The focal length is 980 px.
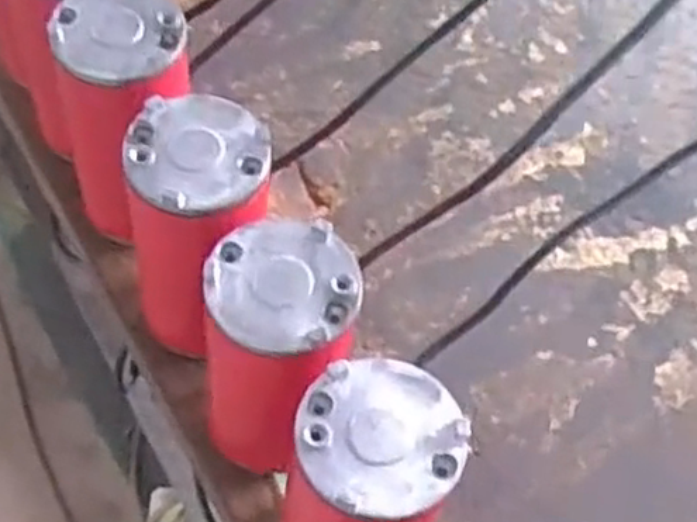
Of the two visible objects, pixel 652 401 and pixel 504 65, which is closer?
pixel 652 401

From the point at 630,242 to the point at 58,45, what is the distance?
0.414 metres

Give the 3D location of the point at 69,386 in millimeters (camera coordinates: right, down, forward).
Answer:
(-443, 199, 1520)

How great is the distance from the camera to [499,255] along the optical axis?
703 mm

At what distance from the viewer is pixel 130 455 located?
4.683 ft

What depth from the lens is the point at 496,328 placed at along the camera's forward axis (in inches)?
26.20

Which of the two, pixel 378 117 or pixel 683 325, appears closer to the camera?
pixel 683 325

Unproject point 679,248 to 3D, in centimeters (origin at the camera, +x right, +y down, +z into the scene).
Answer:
(23.1, -0.8, 72.0)

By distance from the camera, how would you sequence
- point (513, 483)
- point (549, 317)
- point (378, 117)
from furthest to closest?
point (378, 117) → point (549, 317) → point (513, 483)

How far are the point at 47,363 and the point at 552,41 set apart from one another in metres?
1.022

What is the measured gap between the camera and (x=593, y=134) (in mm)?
769

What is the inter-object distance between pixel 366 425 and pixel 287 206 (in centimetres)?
30.2

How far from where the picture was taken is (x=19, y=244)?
1627mm

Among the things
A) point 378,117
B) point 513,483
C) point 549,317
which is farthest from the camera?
point 378,117

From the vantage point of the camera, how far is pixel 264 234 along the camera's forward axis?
1.613ft

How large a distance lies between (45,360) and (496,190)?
1.020 m

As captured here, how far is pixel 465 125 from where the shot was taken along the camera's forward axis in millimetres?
765

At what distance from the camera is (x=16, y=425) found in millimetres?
1415

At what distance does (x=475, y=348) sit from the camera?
2.158 feet

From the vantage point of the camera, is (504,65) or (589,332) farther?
(504,65)

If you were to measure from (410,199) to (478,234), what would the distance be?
55 mm

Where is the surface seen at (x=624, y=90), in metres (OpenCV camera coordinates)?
(0.211, -0.130, 0.794)

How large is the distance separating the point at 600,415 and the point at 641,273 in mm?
116
